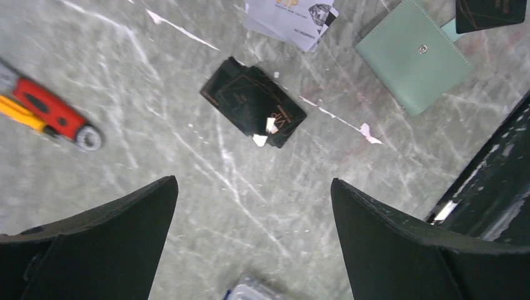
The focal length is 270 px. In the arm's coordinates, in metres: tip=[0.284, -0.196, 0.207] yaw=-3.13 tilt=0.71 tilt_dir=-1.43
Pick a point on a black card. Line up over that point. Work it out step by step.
Black card: at (253, 103)
Spot straight below the gripper: (277, 137)
Gap right in the image ≈ -0.030 m
Gap up in the image ≈ 0.041 m
Image right, in the arm's axes = (cos(yaw), sin(yaw)) = (cos(-3.13), sin(-3.13)) = (-1.000, -0.012)
Image up, in the arm's axes = (-sin(yaw), cos(yaw)) = (0.012, -1.000)
Move = gap right × image right + gap up × image up = -0.030 × (-1.000, -0.012) + 0.041 × (0.012, -1.000) = (0.030, -0.041) m
New position = tip + move = (0.284, -0.196) + (0.030, -0.041) = (0.314, -0.237) m
Length of the move = √(0.030² + (-0.041)²) = 0.051 m
Already lined up (within 0.02 m)? 0.051 ≥ 0.02, so no
